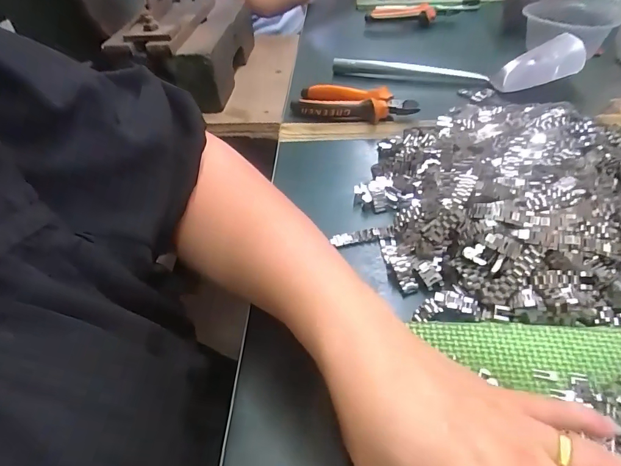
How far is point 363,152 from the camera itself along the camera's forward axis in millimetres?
456

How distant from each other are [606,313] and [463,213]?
0.390 ft

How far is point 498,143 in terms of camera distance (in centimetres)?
37.5

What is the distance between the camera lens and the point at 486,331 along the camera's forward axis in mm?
275

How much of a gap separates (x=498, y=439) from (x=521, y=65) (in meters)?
0.52

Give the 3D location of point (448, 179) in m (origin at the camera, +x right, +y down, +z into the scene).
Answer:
(0.118, -0.046, 0.348)

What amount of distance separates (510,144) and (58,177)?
34.9 centimetres

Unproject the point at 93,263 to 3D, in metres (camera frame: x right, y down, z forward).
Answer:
(-0.106, 0.015, 0.199)

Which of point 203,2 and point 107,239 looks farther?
point 203,2

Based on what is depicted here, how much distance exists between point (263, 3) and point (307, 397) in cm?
105.6

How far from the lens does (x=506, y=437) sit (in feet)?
0.54

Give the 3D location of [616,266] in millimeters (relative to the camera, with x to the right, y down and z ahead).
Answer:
(226, 25, 300)

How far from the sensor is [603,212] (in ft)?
1.04

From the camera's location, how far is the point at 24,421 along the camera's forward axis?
14.0 centimetres

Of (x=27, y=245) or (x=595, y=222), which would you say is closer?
(x=27, y=245)

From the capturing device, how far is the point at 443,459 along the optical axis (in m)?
0.16

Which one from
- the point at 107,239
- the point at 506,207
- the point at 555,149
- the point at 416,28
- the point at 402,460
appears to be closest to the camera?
the point at 402,460

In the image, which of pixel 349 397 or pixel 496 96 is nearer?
pixel 349 397

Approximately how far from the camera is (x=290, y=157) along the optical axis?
0.48 meters

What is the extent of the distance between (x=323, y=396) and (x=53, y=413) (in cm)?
14.5

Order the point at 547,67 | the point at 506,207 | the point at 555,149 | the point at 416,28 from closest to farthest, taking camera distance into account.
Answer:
the point at 506,207
the point at 555,149
the point at 547,67
the point at 416,28

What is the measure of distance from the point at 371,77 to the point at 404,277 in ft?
1.21

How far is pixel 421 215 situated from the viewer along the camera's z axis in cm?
33.4
